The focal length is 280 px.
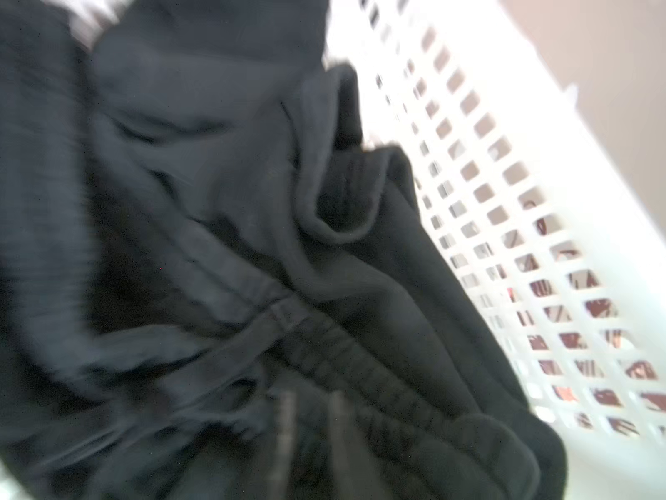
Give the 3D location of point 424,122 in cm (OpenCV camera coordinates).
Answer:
(4.3, -5.7, 13.7)

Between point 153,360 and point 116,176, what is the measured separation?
7.4cm

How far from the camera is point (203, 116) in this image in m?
0.119

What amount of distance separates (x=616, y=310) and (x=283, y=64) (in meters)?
0.163

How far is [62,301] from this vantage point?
0.092 m

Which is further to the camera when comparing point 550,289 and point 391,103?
point 391,103

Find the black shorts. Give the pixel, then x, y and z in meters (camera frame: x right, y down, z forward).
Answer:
(172, 217), at (-0.072, -0.014, 0.119)

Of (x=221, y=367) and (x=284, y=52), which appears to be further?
(x=284, y=52)

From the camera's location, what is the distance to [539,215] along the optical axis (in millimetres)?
112

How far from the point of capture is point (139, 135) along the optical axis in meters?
0.117

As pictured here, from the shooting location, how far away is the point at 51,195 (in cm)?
9.1

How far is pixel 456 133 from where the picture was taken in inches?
5.00

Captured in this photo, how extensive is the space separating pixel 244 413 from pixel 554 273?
134mm

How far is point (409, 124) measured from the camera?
0.144m

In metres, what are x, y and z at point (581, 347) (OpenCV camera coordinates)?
(0.102, 0.038, 0.125)

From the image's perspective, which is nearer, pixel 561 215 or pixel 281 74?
pixel 561 215

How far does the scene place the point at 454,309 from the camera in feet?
0.442

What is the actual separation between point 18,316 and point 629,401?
220mm
